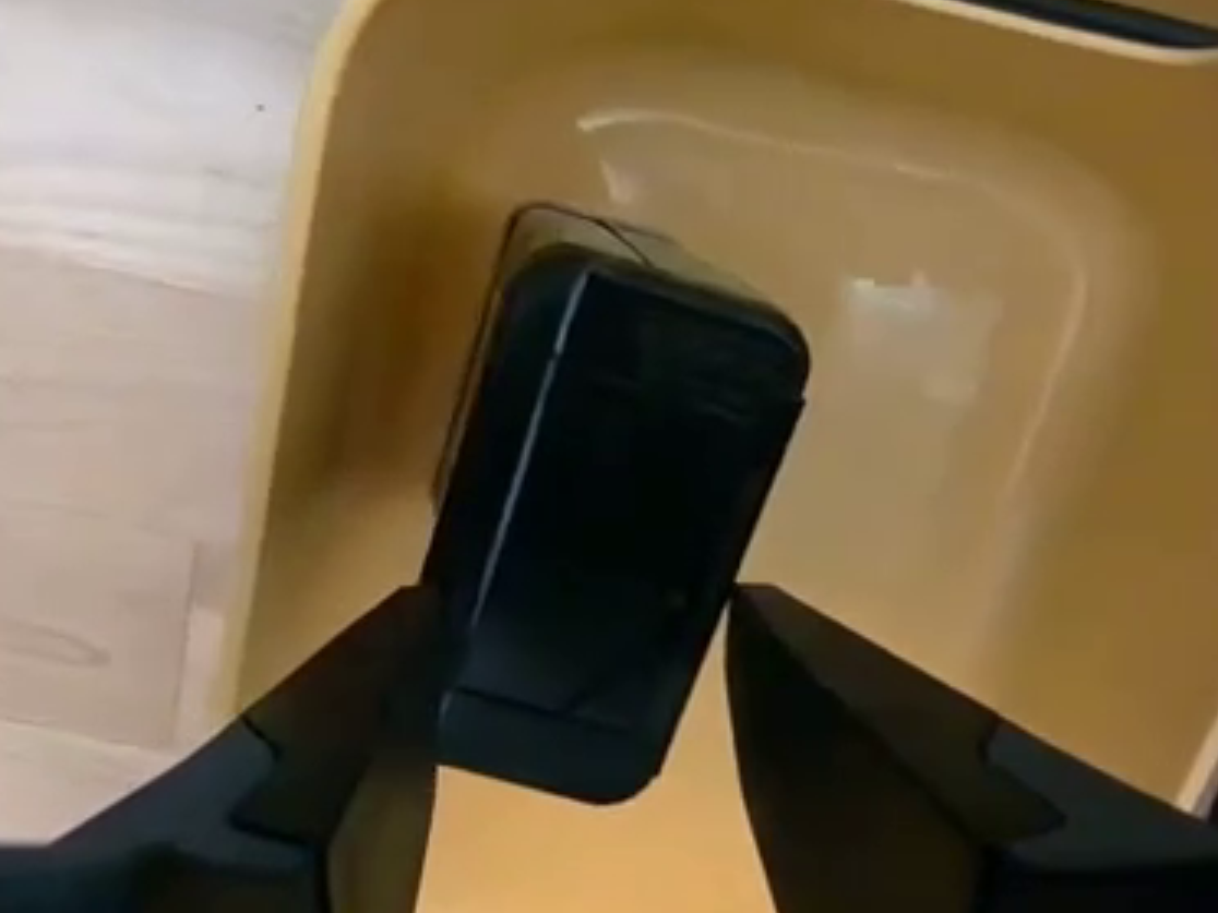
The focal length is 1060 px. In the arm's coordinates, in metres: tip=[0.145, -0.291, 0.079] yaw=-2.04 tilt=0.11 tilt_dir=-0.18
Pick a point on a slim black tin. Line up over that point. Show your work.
Slim black tin: pixel (613, 518)
Where the gripper would land: (585, 623)
Offset right in the image ≈ 0.002 m
Offset up in the image ≈ 0.011 m
Image right, in the arm's axes = (cos(yaw), sin(yaw)) = (cos(-2.04), sin(-2.04)) = (-0.452, -0.892)
Image up, in the arm's axes = (-sin(yaw), cos(yaw)) = (0.892, -0.452)
Move = offset right × image right + offset up × image up = 0.002 × (-0.452, -0.892) + 0.011 × (0.892, -0.452) = (0.009, -0.007) m
New position = tip + move = (0.145, -0.291) + (0.009, -0.007) = (0.154, -0.298) m
Distance to move = √(0.009² + (-0.007)²) = 0.011 m
Already lined up (within 0.02 m)? 0.011 < 0.02, so yes
